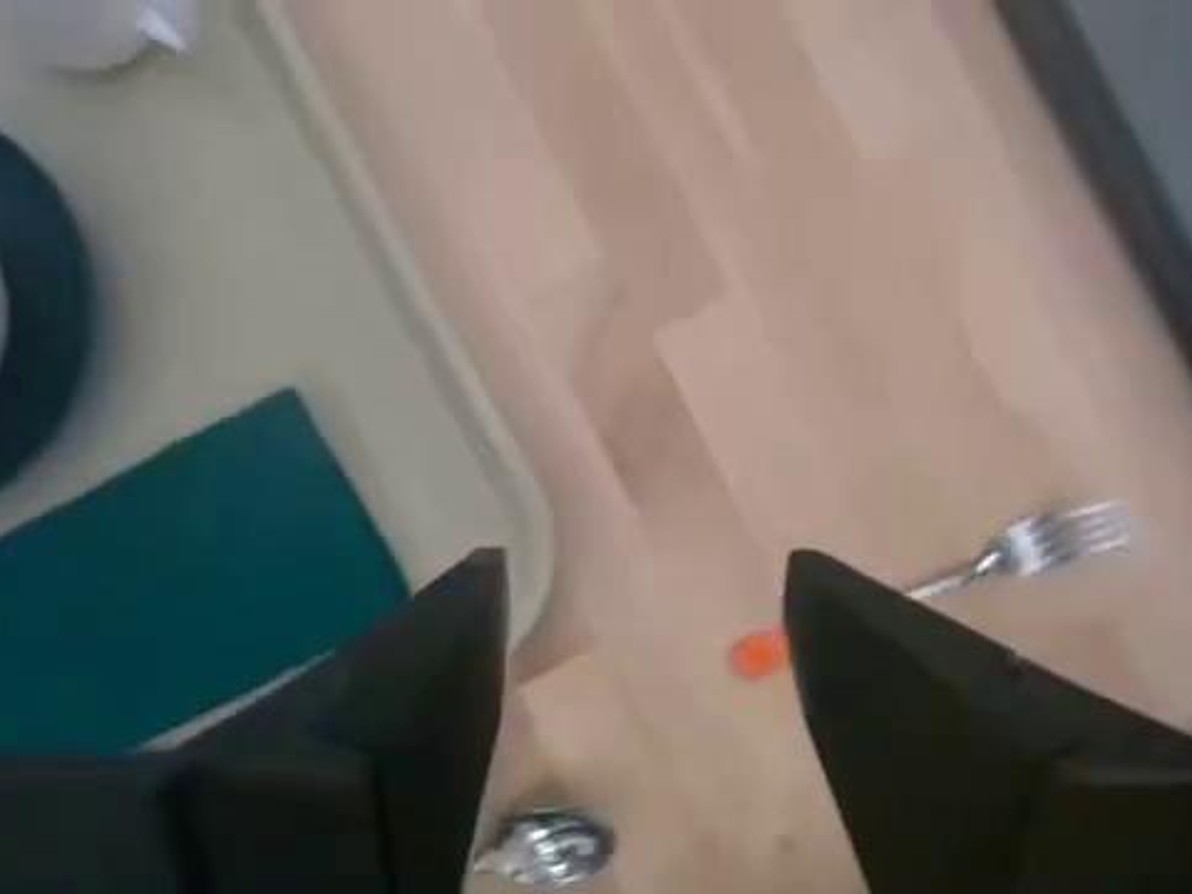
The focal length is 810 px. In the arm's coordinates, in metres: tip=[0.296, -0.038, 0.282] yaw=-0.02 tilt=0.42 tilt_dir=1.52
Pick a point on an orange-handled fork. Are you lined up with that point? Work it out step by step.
Orange-handled fork: pixel (1021, 547)
Where the gripper would land: (588, 518)
Offset right in the image ≈ 0.222 m
Offset up in the image ≈ -0.016 m
Image right, in the arm's axes = (cos(yaw), sin(yaw)) = (cos(-0.02), sin(-0.02)) = (1.000, -0.020)
Image up, in the arm's axes = (-sin(yaw), cos(yaw)) = (0.020, 1.000)
Move = offset right × image right + offset up × image up = 0.222 × (1.000, -0.020) + (-0.016) × (0.020, 1.000) = (0.222, -0.020) m
Target = tip + move = (0.296, -0.038) + (0.222, -0.020) = (0.518, -0.058) m
Length of the move = √(0.222² + (-0.020)²) = 0.223 m
Lined up (within 0.02 m)? 0.223 ≥ 0.02, so no
